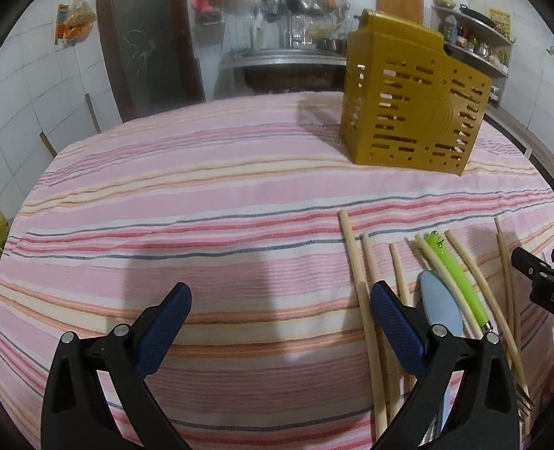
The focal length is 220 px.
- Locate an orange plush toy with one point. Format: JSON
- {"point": null}
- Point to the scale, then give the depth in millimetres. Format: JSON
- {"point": null, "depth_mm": null}
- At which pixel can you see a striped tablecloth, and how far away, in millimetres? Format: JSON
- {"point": [208, 210], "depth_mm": 165}
